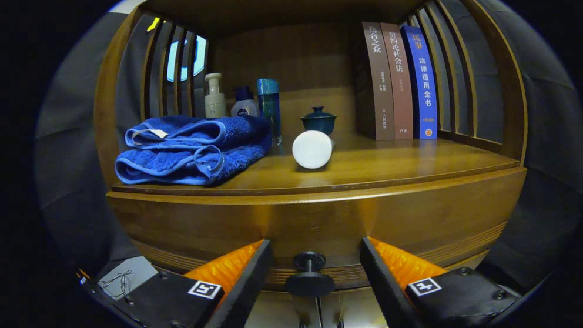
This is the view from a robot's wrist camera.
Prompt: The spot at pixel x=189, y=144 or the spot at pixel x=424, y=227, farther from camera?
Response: Between the spot at pixel x=189, y=144 and the spot at pixel x=424, y=227, the one lying at greater depth is the spot at pixel x=189, y=144.

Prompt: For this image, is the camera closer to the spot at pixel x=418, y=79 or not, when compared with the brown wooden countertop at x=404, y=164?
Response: no

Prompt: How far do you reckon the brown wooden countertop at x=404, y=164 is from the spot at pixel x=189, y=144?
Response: The Euclidean distance from the brown wooden countertop at x=404, y=164 to the spot at pixel x=189, y=144 measures 8.4in.

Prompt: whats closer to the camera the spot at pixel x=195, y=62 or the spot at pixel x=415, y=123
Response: Of the two, the spot at pixel x=195, y=62 and the spot at pixel x=415, y=123, the one nearest the camera is the spot at pixel x=415, y=123.

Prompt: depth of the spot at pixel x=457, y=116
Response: The camera is separated from the spot at pixel x=457, y=116 by 9.0in.

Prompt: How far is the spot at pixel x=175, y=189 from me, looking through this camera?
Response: The camera is separated from the spot at pixel x=175, y=189 by 6.2in.

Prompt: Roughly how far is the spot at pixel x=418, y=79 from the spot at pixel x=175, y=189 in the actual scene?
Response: As the crow flies, the spot at pixel x=418, y=79 to the spot at pixel x=175, y=189 is 15.3in.

